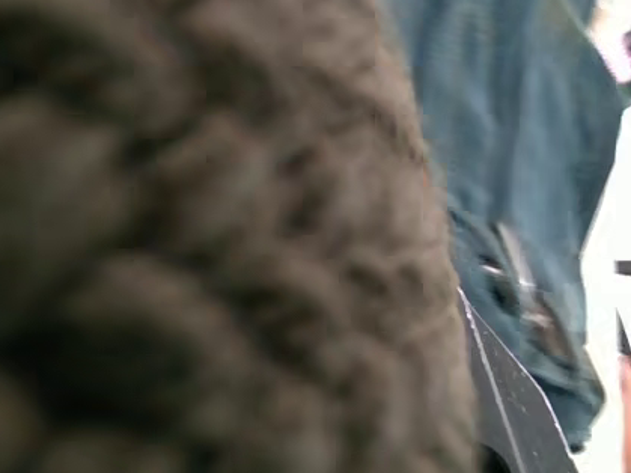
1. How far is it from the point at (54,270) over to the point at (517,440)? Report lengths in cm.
Best guess: 5 centimeters.
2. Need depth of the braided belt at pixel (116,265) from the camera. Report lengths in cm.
I'd say 5 centimeters.
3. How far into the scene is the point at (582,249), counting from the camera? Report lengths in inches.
It's 16 inches away.
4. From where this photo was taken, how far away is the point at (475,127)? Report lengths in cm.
Around 26 centimeters.
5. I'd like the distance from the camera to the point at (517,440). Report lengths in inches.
3 inches.
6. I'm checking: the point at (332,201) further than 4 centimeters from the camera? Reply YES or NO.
YES
